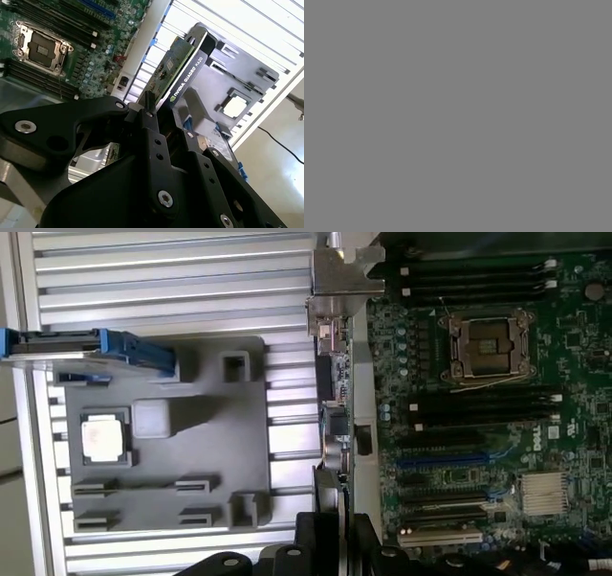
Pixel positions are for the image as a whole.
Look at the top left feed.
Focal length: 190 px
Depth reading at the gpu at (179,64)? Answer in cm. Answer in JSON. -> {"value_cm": 12.8}
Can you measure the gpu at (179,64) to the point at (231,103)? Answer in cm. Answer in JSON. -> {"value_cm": 33.0}
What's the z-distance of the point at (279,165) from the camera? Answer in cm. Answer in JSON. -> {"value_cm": 173.2}
